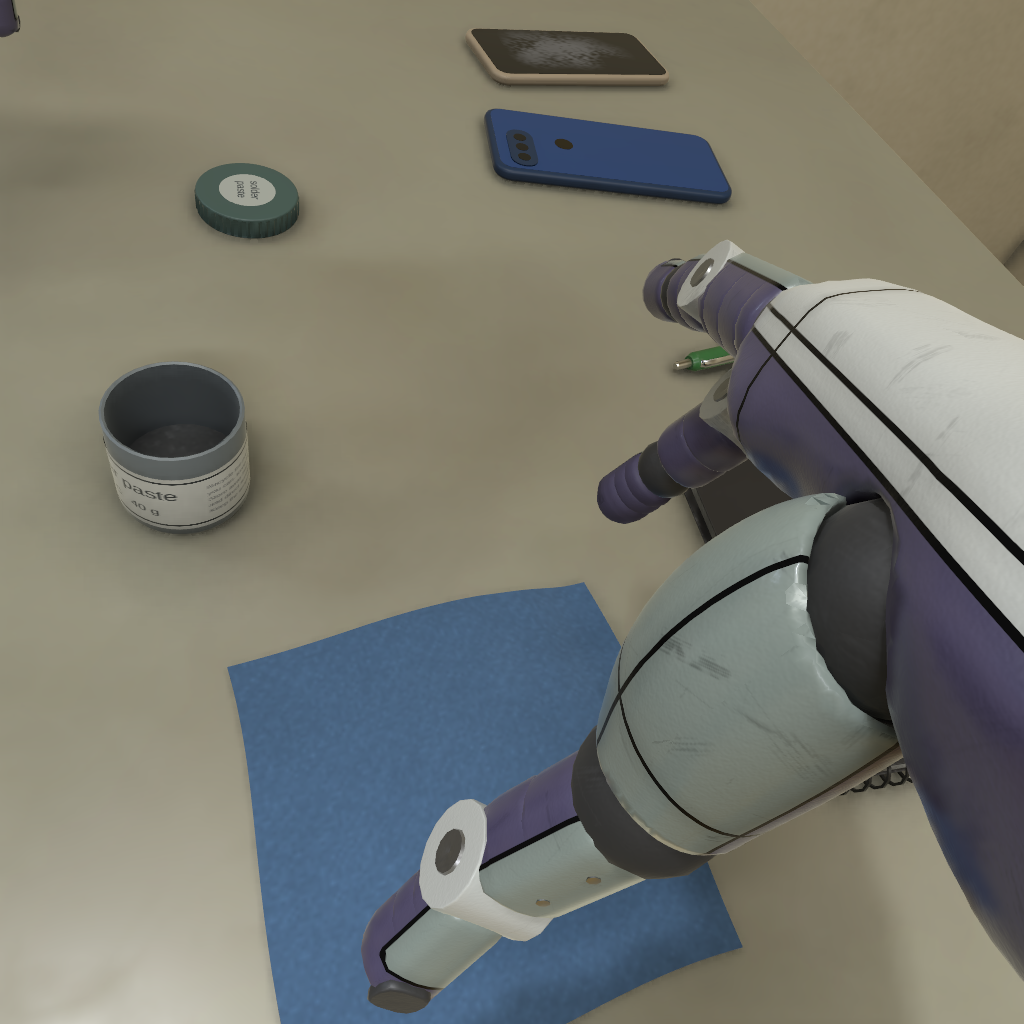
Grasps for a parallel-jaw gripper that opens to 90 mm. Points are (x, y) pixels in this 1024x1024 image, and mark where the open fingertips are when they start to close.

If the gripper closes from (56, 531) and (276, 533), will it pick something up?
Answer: No

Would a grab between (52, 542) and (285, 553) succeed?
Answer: No

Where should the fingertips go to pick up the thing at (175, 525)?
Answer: [[79, 477], [276, 453]]

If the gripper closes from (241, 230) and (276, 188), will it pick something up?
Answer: No

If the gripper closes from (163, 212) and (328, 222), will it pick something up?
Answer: Yes

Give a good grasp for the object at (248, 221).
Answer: [[173, 202], [318, 209]]

